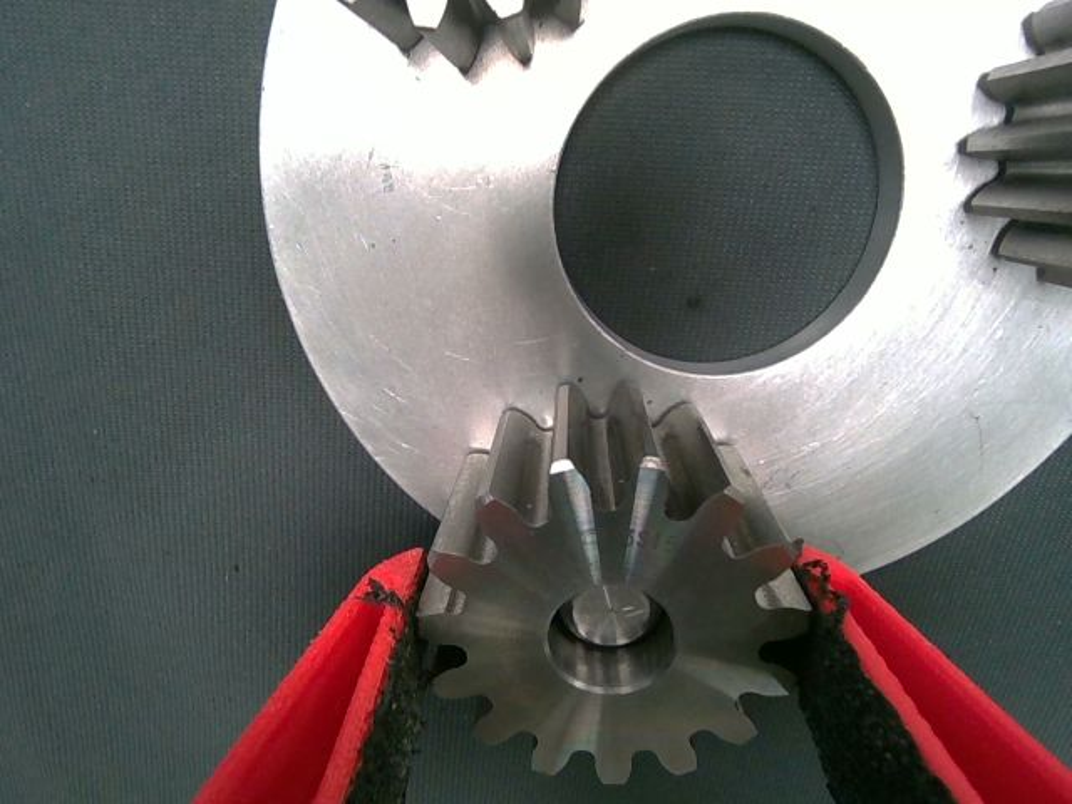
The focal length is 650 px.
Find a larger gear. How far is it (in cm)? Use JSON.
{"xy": [612, 585], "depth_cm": 7.8}
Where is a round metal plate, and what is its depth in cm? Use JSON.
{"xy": [883, 426], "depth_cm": 10.2}
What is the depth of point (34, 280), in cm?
10.5
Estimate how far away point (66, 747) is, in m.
0.14
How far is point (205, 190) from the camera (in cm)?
9.9
